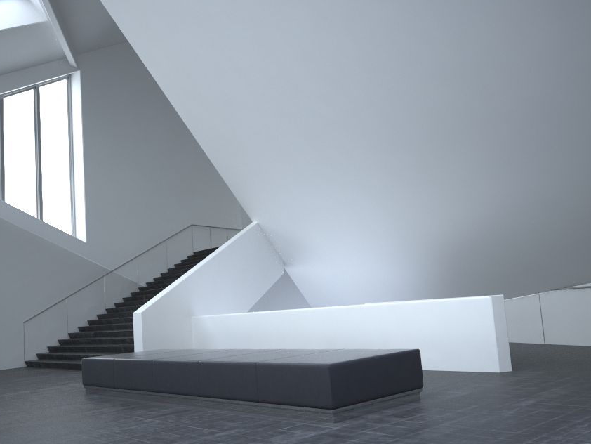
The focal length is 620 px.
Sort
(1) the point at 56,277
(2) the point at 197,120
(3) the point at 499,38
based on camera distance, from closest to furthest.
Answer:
(3) the point at 499,38 < (2) the point at 197,120 < (1) the point at 56,277

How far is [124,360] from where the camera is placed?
9.17m

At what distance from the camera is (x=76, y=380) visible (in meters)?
12.5

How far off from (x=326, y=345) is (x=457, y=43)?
5.70 m

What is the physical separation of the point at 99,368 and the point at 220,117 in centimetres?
694

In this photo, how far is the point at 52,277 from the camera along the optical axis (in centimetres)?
1916

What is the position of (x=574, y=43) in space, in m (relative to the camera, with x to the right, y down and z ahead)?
(3.48, -2.22, 7.76)

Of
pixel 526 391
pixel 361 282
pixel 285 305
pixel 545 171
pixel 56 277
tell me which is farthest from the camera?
pixel 285 305

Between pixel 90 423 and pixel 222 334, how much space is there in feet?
22.2

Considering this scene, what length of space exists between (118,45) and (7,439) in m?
18.8

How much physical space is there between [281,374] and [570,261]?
7.12 meters

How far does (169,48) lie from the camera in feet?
44.2

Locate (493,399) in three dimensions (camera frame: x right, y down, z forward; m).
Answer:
(2.13, 1.91, 6.66)

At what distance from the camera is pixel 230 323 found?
13622 mm

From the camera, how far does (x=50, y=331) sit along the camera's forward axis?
18830mm

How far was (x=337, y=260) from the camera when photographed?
17.4m

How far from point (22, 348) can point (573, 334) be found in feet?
48.0

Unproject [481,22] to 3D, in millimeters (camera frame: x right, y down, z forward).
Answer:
(2484, -2660, 8299)

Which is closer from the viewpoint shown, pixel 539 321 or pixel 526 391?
pixel 526 391

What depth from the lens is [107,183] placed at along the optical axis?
2153 centimetres

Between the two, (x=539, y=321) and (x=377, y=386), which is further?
(x=539, y=321)

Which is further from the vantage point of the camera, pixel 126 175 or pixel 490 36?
pixel 126 175

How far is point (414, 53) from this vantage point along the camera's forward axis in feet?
31.0
